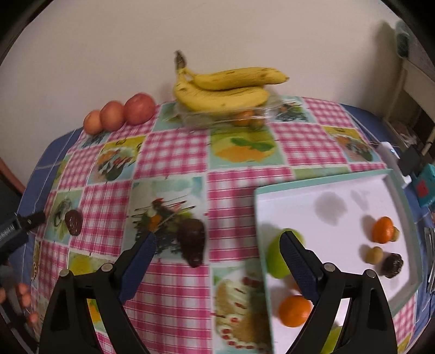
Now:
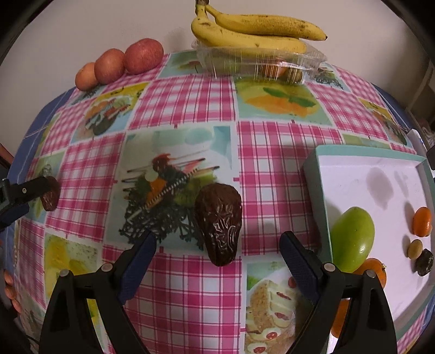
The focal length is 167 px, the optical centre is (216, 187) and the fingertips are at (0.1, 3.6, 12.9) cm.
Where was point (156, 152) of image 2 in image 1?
[154, 197]
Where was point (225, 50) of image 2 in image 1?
[199, 113]
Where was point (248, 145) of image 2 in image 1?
[215, 189]
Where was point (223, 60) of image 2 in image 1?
[200, 118]
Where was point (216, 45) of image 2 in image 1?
[192, 110]
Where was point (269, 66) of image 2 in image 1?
[234, 121]
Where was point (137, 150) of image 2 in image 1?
[141, 195]
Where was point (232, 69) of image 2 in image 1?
[207, 125]
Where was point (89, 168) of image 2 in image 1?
[106, 206]
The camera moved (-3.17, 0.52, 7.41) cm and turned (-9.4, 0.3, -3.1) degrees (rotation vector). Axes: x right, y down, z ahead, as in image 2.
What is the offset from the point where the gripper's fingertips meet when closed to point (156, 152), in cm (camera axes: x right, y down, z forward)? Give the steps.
Same point in image 1: (154, 197)
Lens distortion: too large to triangulate
Depth by eye ≈ 15.3 cm
Right of the camera ≈ -5.9 cm
Down from the camera ≈ -3.4 cm
From the fingertips = (right, down, depth) − fingertips = (-5.9, -3.4, 15.3) − (0.1, 3.6, 12.9) = (-6.0, -7.0, 2.4) cm
If I closed now, would that point be between the fingertips? no
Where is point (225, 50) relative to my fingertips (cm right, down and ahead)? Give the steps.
Same point in image 1: (199, 113)
Lens distortion: too large to triangulate
Depth by eye ≈ 15.2 cm
Right of the camera ≈ 1.0 cm
Down from the camera ≈ -16.5 cm
From the fingertips = (right, down, depth) − fingertips = (1.0, -16.5, 15.2) − (0.1, 3.6, 12.9) = (0.9, -20.1, 2.3) cm
If I closed now, would that point be between the fingertips? no
